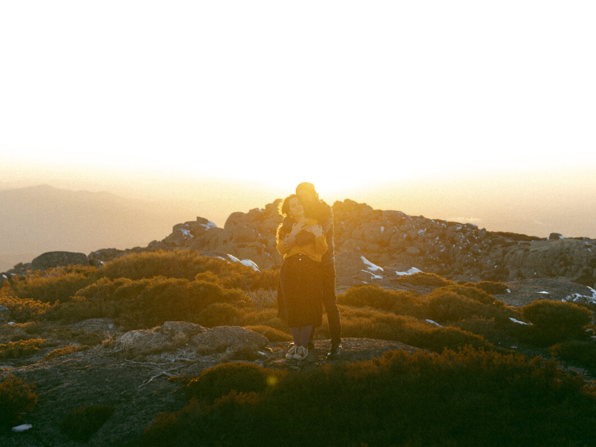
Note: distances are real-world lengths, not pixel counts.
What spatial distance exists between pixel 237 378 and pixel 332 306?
217 cm

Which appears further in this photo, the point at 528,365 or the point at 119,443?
the point at 528,365

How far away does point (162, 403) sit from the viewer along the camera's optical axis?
5.57 metres

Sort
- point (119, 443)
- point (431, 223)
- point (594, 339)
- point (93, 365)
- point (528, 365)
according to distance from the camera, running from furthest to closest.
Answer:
1. point (431, 223)
2. point (594, 339)
3. point (93, 365)
4. point (528, 365)
5. point (119, 443)

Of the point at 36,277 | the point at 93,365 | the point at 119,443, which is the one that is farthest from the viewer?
the point at 36,277

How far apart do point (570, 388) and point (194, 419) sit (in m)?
5.08

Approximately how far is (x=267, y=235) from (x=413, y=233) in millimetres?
26627

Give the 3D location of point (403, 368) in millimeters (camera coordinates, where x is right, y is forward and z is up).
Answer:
(1677, 6099, -2316)

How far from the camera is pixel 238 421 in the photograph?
185 inches

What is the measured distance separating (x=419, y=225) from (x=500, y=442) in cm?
6530

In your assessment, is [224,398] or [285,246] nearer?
[224,398]

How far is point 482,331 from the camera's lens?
12.2 m

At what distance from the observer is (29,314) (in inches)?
480

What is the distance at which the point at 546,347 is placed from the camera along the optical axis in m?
11.4

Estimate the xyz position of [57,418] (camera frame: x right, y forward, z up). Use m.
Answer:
(-3.28, 5.35, -2.66)

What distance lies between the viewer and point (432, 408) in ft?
16.4

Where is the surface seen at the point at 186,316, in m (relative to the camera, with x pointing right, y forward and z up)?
(-3.45, 12.11, -2.90)

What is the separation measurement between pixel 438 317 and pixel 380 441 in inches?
414

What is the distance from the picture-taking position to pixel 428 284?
82.1 feet

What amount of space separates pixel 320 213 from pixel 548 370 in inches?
170

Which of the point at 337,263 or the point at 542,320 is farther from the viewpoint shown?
the point at 337,263

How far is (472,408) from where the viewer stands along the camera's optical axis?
483 centimetres

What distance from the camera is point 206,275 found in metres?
16.2
